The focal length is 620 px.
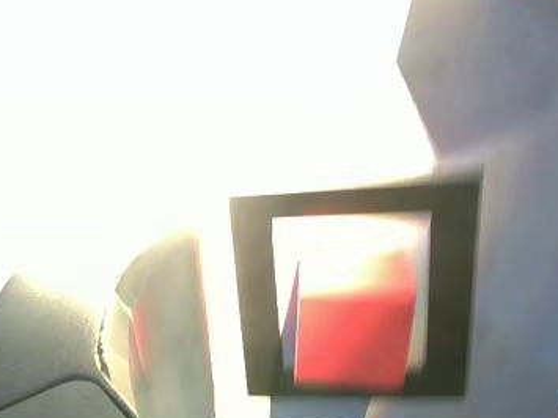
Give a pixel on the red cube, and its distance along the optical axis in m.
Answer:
(359, 321), 0.229 m

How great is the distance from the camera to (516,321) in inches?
10.41

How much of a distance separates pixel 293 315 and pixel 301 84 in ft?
0.318

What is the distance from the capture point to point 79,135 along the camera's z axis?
0.242 meters

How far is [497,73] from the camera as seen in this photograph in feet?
0.750

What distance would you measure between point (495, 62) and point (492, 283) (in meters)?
0.088

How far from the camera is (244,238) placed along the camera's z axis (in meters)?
0.256

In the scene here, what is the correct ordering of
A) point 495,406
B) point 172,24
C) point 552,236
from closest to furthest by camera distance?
point 172,24 < point 552,236 < point 495,406

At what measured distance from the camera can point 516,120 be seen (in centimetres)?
23.4

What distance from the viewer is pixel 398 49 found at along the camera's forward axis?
0.226m

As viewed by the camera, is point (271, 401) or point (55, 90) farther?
point (271, 401)

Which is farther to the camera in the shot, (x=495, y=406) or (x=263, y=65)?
(x=495, y=406)

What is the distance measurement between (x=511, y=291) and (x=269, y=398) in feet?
0.377

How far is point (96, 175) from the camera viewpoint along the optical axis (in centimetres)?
24.8

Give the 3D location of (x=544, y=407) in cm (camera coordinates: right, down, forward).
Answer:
(11.5, 8.7, 28.0)

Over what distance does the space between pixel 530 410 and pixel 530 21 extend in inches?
6.51

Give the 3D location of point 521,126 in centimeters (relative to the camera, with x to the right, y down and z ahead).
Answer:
(8.6, -2.9, 23.5)

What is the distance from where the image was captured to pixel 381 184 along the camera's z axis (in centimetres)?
24.5
